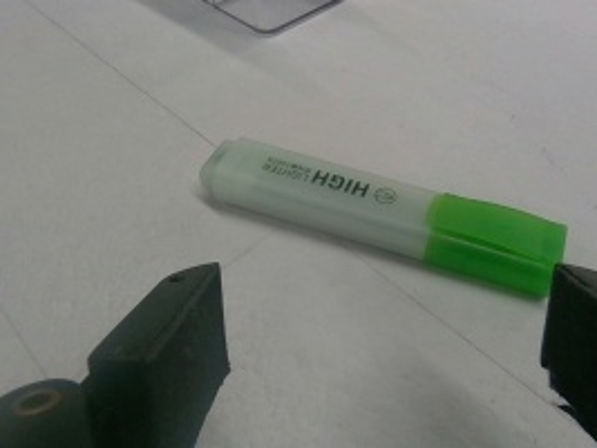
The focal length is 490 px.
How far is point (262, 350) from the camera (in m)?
0.139
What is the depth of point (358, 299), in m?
0.148
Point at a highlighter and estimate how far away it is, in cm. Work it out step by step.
Pixel: (376, 213)
Endpoints: (372, 245), (392, 180)
Size in pixels = √((392 − 372)² + (245 − 180)²) = 68 px
Real size ≈ 2.2 cm
Depth = focal length × real size / size in pixels = 490 × 2.2 / 68 = 15.9 cm
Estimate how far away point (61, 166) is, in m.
0.187
